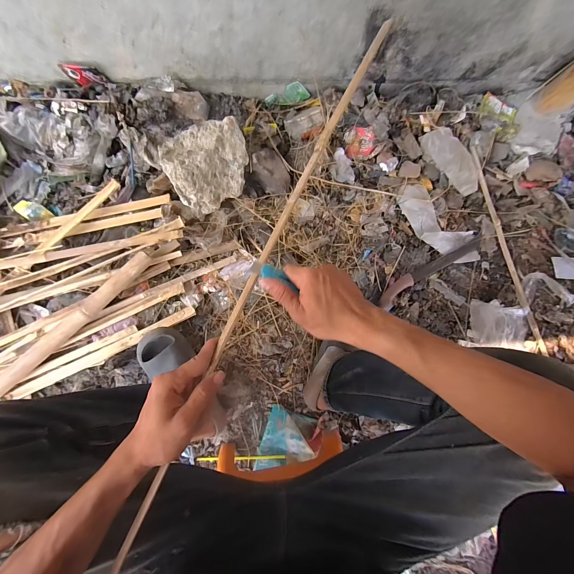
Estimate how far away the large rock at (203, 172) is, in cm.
72.5
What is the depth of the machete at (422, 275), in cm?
80.3
